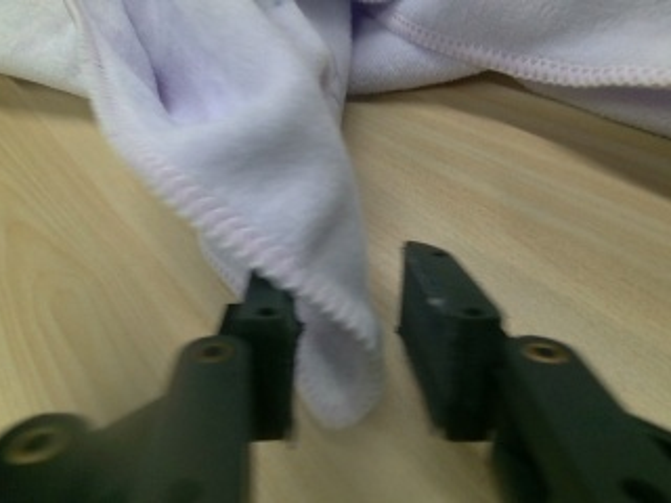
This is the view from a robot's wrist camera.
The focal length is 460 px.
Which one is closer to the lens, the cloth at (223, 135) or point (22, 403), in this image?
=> The cloth at (223, 135), by the look of it.
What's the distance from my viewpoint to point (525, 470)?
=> 2.5 in from the camera.
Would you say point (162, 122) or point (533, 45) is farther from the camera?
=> I think point (533, 45).
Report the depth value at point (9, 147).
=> 8.3 in from the camera.
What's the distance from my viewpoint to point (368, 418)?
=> 4.2 in from the camera.
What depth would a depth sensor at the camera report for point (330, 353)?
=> The camera is 3.6 in from point (330, 353).
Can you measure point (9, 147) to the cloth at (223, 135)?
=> Best guess: 7.2 in.
